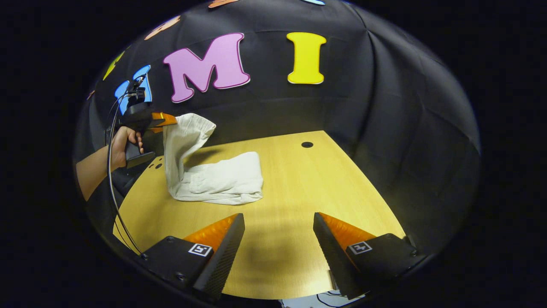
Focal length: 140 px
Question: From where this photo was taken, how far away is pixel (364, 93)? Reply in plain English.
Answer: Looks like 18 in.

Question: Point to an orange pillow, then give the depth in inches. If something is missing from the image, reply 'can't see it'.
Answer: can't see it

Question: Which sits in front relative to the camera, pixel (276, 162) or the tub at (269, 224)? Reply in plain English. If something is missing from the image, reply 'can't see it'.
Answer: can't see it

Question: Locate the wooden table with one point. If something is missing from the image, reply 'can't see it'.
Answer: (299, 188)

